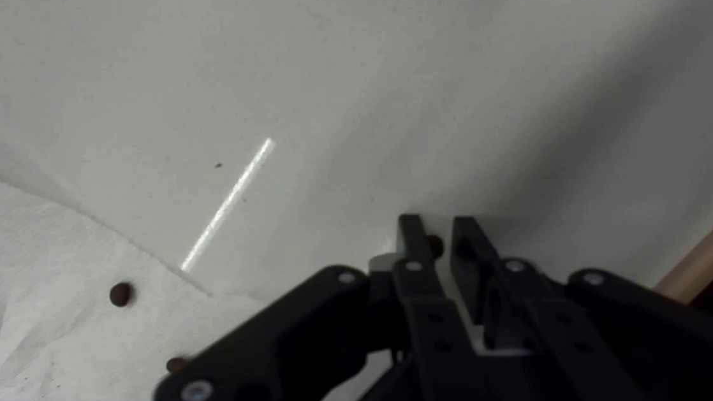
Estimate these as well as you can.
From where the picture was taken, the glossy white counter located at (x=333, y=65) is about 153 mm away.
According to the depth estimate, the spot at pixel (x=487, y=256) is 135 mm from the camera.
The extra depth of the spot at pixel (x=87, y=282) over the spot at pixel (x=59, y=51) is 27 mm.
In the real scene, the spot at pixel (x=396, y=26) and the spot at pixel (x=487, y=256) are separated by 77 mm, point to point.
